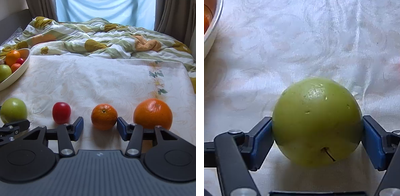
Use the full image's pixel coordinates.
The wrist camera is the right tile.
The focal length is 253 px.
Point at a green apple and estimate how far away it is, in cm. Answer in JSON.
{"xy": [317, 121], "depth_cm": 11.8}
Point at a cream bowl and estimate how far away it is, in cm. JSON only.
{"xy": [209, 40], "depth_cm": 20.2}
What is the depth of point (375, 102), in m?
0.179
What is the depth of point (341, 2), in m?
0.252
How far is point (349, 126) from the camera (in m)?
0.122
